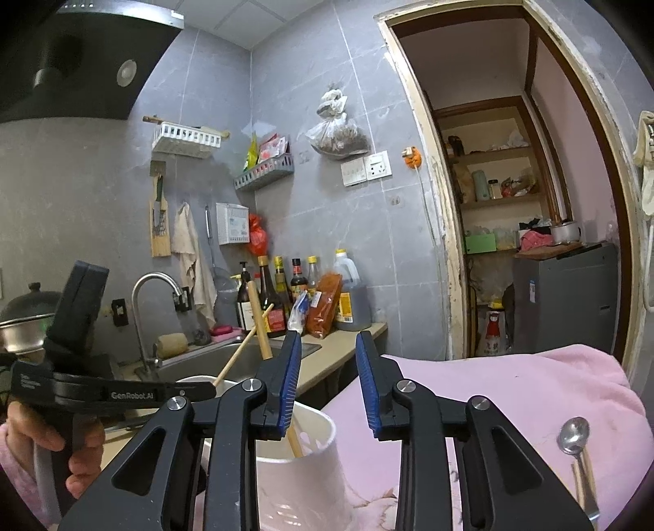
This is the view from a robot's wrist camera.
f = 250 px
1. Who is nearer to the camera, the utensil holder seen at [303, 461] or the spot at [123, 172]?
Closer: the utensil holder seen at [303, 461]
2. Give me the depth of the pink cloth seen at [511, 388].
26.3 cm.
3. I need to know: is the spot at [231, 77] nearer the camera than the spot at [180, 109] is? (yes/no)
no
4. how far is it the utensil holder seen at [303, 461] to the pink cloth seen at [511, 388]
33.3 cm
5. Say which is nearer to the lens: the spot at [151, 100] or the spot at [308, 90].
The spot at [151, 100], by the look of it.
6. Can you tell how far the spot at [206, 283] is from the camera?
I'd estimate 79.0 cm.
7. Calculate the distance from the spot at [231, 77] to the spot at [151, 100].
Around 50.8 cm.
